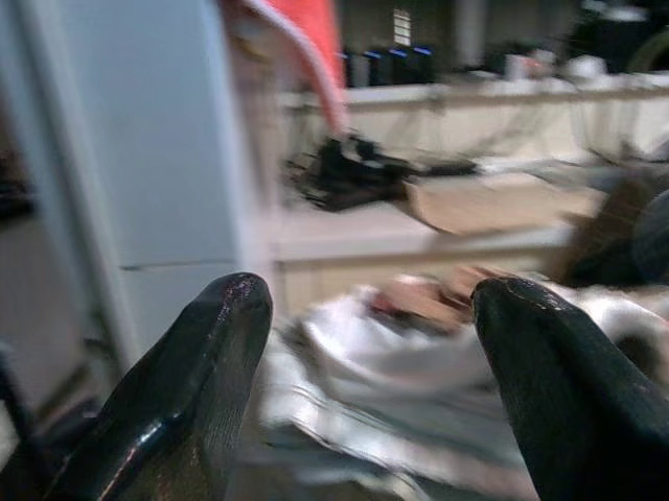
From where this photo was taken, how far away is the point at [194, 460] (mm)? Approximately 62 mm.
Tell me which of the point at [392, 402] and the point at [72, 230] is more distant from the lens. The point at [72, 230].
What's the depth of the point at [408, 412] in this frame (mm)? Approximately 362 mm.
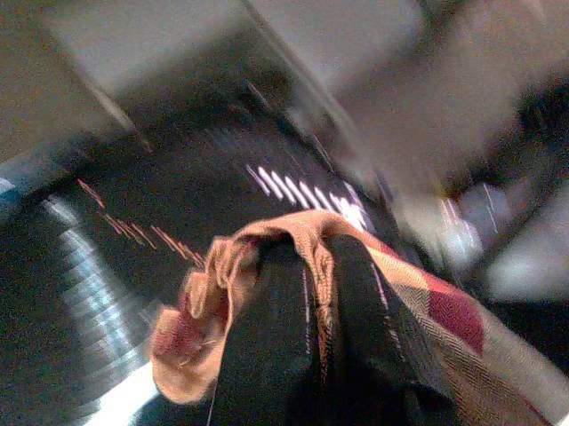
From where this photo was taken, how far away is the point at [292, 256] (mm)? Approximately 80 mm.
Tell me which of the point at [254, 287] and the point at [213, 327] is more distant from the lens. The point at [213, 327].
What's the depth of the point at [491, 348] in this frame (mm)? Approximately 95 mm.
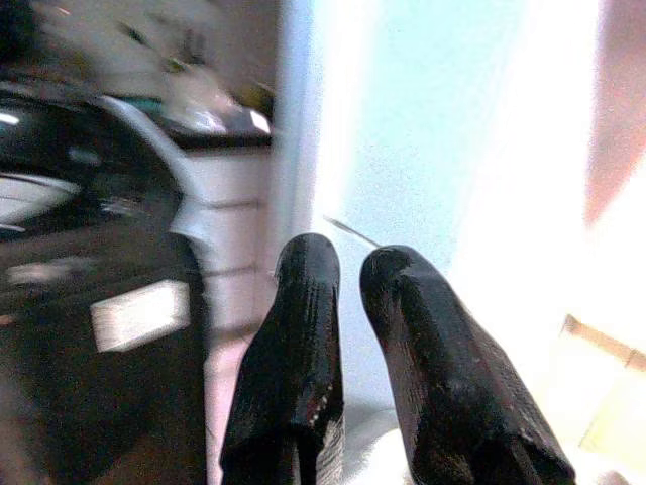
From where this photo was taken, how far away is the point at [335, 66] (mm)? Approximately 304 mm.
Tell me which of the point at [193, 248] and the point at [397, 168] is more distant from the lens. The point at [193, 248].
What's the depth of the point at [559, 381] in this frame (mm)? Approximately 475 mm.
